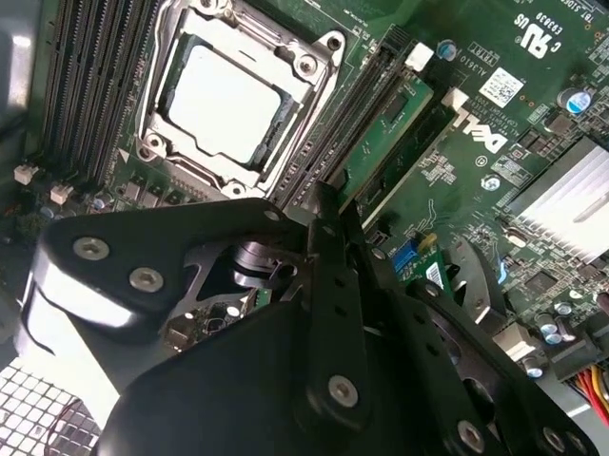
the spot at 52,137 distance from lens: 196 millimetres
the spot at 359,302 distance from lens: 91 millimetres
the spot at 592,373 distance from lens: 188 millimetres
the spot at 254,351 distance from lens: 74 millimetres
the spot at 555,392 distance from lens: 216 millimetres
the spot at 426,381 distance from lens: 75 millimetres
